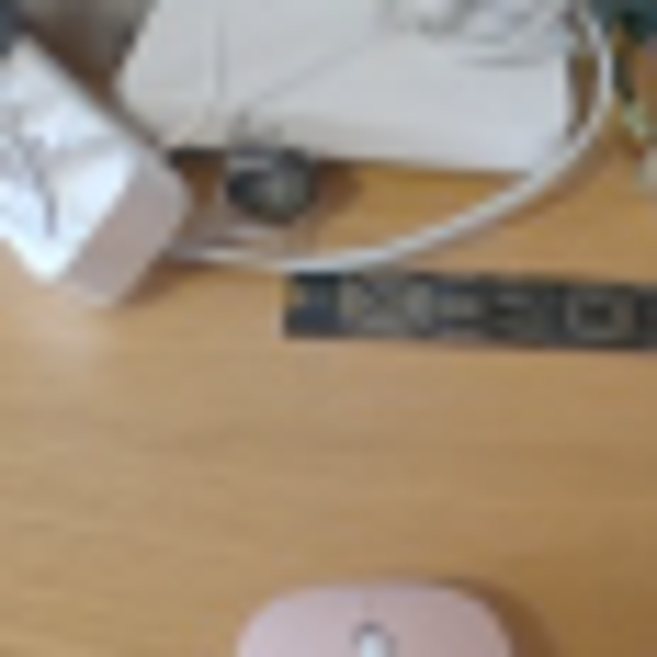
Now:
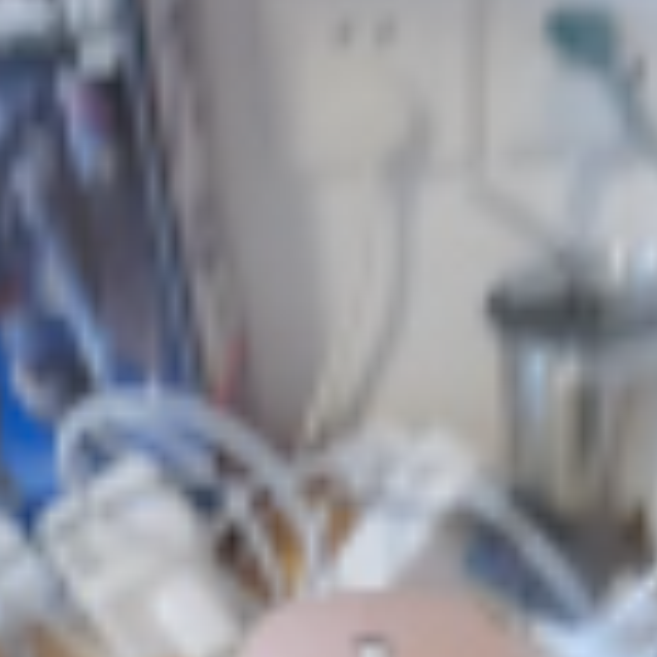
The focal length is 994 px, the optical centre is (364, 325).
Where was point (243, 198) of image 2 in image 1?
out of view
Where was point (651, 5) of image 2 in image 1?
out of view
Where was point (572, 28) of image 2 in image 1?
out of view
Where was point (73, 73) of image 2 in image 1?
out of view
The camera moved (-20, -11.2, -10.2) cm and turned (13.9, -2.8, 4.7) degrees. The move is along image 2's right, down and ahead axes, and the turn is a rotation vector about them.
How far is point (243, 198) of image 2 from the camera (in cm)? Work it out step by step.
Match in image 1: out of view, so can't triangulate
Depth ≈ 45.9 cm
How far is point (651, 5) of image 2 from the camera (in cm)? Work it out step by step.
Match in image 1: out of view, so can't triangulate
Depth ≈ 39.5 cm
